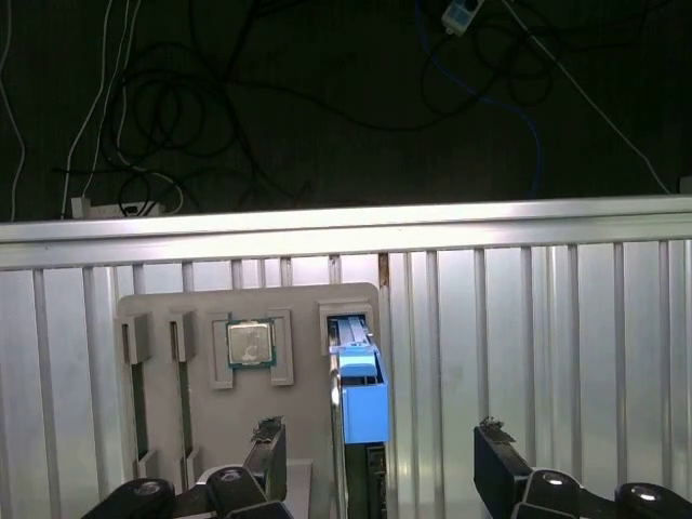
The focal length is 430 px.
Could you estimate how far the processor chip at (250, 344) is from the camera? Answer in m. Answer: 0.328 m.
am i right that the spot at (535, 30) is further from camera than the spot at (325, 231) Answer: Yes.
Please tell me the depth of the spot at (222, 116) as seen from the camera. Answer in m. Answer: 1.158 m.
What's the camera depth reading for the spot at (426, 471)? Answer in m. Answer: 0.357 m.
